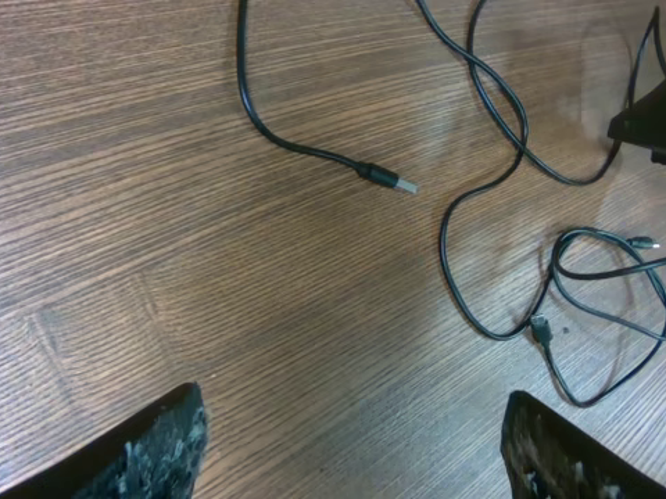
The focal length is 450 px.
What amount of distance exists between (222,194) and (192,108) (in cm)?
3.9

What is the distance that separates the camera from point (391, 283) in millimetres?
237

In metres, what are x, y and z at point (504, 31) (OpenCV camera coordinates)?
(0.113, -0.144, 0.288)

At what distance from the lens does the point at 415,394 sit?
0.787ft

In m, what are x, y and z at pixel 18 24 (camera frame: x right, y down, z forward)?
(-0.115, -0.083, 0.171)

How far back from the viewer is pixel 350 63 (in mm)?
233

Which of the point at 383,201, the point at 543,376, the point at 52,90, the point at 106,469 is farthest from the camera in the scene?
the point at 543,376

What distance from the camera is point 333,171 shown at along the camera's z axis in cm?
22.5

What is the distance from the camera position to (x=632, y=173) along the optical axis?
347 mm

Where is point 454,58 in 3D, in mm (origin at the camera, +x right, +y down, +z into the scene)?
(73, -115, 266)

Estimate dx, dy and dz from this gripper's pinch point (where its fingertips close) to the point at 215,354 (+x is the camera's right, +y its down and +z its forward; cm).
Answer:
(-5.4, 1.1, 10.0)

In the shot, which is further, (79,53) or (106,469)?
(79,53)

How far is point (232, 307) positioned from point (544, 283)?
0.21 meters

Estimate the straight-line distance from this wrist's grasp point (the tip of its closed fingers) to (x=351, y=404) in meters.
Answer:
0.13

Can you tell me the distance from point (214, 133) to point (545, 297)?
0.23 m

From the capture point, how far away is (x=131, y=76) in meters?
0.19

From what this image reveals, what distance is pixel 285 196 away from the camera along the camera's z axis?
21.3cm

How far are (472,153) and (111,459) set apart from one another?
0.25m

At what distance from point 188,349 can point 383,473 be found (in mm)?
119

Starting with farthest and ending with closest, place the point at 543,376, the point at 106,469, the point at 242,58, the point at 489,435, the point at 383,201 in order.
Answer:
the point at 543,376, the point at 489,435, the point at 383,201, the point at 242,58, the point at 106,469

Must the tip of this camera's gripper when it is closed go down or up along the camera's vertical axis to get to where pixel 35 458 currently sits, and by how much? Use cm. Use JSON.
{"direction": "down", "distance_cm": 4.0}

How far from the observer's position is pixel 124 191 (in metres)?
0.18

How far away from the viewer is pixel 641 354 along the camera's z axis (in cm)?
33.9

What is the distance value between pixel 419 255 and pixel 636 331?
221 mm

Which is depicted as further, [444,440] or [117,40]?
[444,440]

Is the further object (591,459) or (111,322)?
(111,322)

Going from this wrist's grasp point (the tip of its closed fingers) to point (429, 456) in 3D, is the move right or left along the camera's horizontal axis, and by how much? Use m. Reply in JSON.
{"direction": "right", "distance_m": 0.048}
